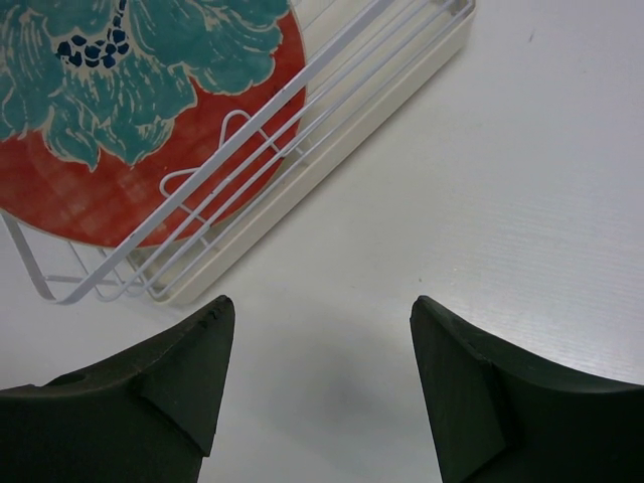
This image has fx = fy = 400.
Locate the red-and-teal plate and estimate the distance from the camera (cm).
(131, 121), 25.5 cm
Between the spot at pixel (178, 183) and the spot at pixel (137, 84), how far is it, in cm?
7.0
